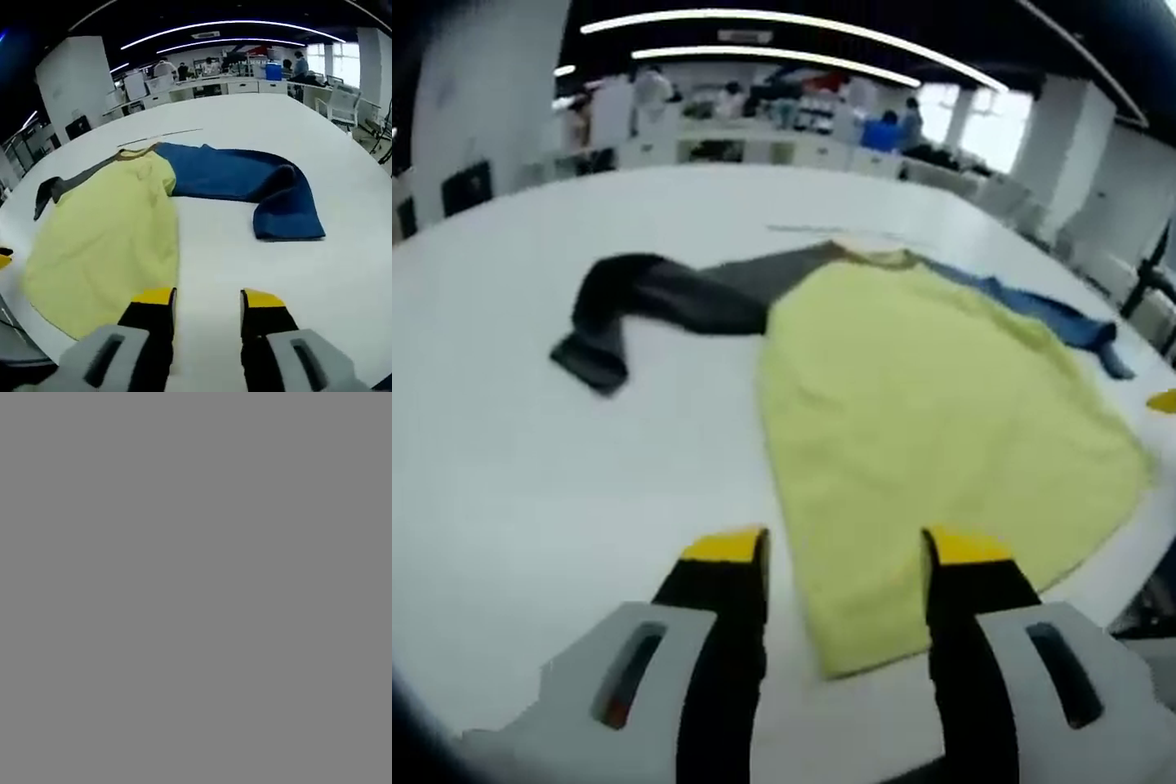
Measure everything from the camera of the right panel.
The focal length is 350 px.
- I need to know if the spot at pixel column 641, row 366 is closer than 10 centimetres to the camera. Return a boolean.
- False
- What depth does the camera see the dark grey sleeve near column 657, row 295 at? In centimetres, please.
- Close to 27.8 centimetres.
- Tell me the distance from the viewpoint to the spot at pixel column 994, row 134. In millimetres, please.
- 3392 millimetres.
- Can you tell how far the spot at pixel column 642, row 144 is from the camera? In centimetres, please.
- That's 159.0 centimetres.
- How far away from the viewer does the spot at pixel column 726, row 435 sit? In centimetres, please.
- Somewhere near 21.0 centimetres.
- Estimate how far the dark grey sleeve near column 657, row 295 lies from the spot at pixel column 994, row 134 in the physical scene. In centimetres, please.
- Close to 578.2 centimetres.
